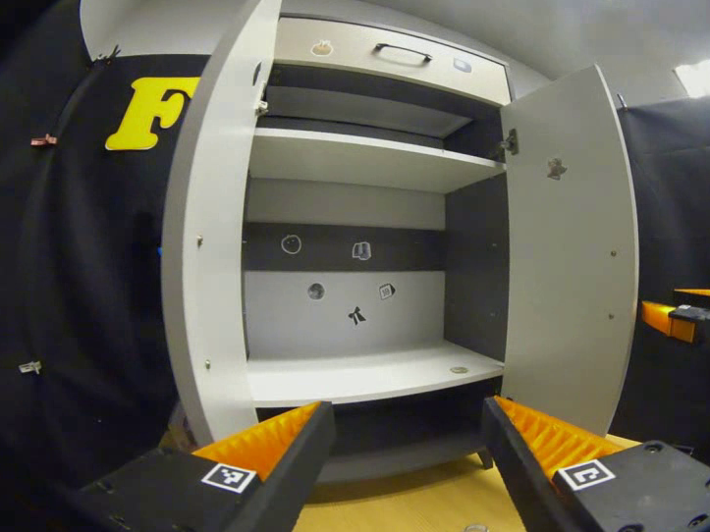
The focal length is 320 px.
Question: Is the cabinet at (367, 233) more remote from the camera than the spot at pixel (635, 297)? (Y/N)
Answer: Y

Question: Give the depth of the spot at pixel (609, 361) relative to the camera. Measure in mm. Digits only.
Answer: 310

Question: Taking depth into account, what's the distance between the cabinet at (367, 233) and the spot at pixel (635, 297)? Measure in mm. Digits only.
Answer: 580

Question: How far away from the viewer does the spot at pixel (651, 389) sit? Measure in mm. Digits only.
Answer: 673

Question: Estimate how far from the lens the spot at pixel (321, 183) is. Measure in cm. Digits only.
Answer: 71.7

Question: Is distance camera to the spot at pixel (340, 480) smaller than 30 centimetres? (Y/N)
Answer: N

